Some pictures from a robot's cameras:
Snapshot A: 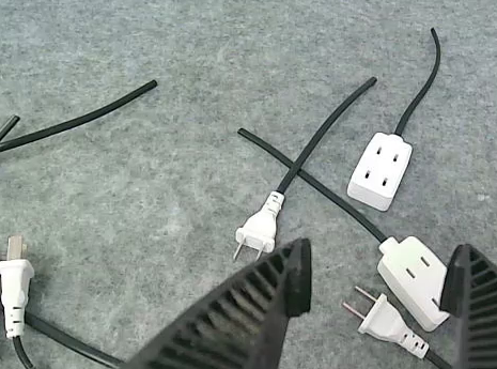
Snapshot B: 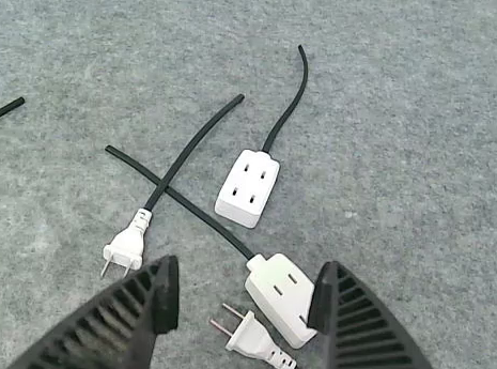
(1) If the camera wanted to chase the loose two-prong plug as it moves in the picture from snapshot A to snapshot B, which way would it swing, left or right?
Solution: left
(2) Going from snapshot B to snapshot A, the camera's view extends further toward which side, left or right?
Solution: left
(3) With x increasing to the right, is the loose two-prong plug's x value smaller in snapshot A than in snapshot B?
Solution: no
